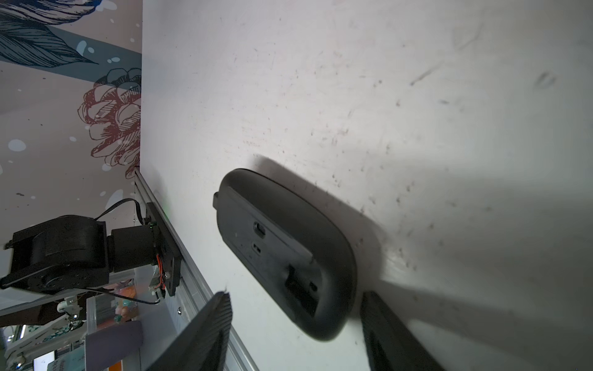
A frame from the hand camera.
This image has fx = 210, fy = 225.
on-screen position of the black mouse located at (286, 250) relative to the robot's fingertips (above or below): Above.
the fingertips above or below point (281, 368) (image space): Above.
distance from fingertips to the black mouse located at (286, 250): 22 mm.
